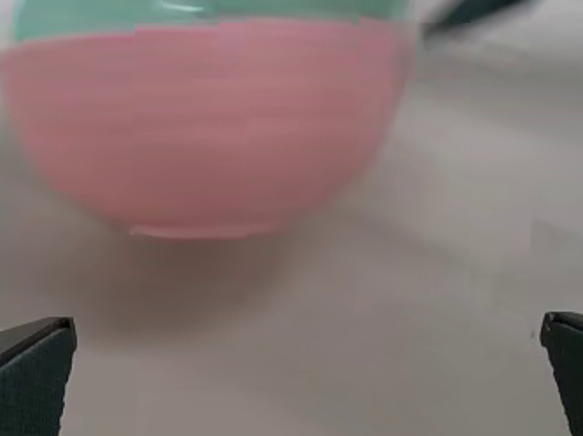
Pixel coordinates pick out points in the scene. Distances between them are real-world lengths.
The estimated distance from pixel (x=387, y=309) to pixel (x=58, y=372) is 0.149 metres.
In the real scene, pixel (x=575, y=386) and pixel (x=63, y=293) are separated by 0.165 metres, point to point.
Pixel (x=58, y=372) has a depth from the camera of 0.092 metres.
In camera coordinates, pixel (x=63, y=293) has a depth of 0.217 metres.
